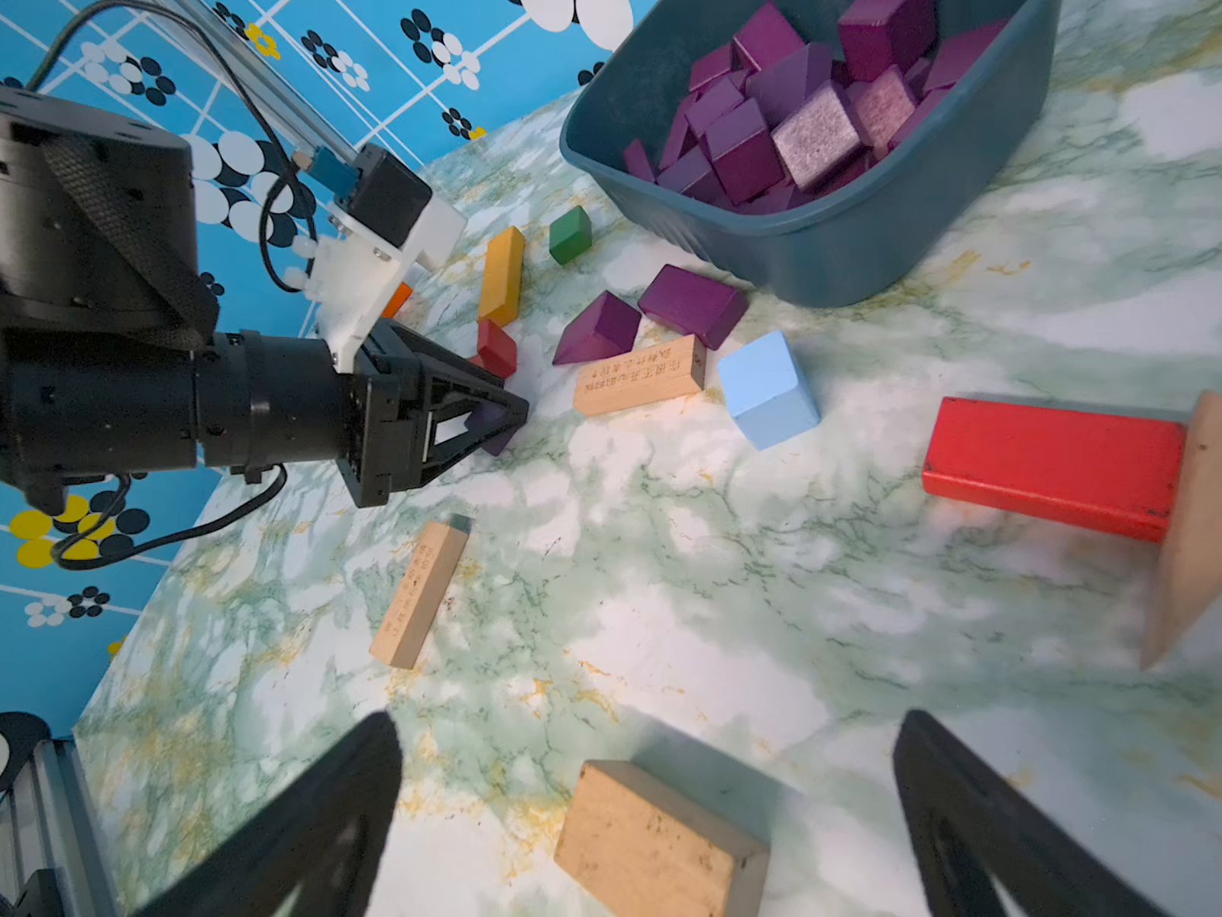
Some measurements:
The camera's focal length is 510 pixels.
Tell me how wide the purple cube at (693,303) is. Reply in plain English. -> Around 0.031 meters across.
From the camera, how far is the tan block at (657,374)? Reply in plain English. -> About 0.257 meters.
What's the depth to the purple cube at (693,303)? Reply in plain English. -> The camera is 0.265 meters from the purple cube at (693,303).
